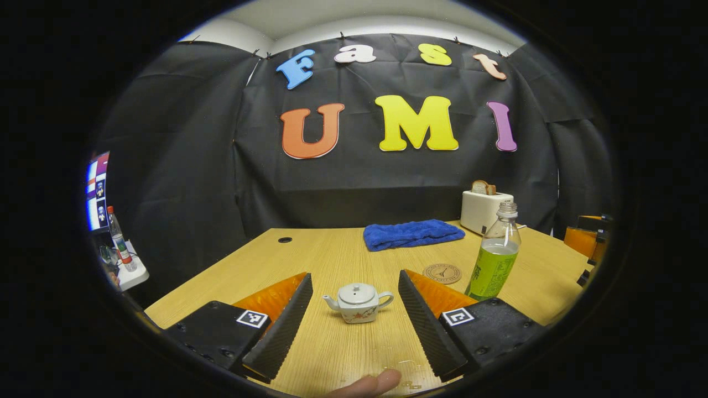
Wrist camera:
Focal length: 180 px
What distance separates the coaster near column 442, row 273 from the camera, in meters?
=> 0.314 meters
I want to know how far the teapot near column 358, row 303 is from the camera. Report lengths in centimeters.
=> 19.7 centimeters
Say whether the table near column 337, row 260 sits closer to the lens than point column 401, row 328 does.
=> No
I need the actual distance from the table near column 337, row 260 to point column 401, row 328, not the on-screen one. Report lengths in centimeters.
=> 28.2 centimeters
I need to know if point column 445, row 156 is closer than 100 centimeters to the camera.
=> Yes
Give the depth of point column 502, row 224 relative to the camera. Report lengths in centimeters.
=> 16.0 centimeters
